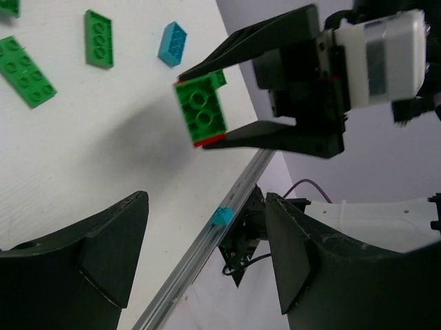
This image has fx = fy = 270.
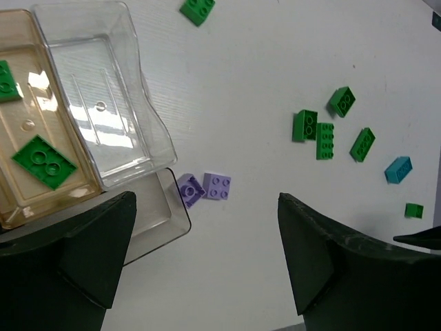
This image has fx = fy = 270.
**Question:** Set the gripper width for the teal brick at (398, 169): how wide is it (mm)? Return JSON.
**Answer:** {"estimate_mm": 39}

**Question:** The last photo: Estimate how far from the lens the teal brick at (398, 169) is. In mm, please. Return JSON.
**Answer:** {"estimate_mm": 568}

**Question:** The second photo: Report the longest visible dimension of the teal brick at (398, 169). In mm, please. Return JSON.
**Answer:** {"estimate_mm": 73}

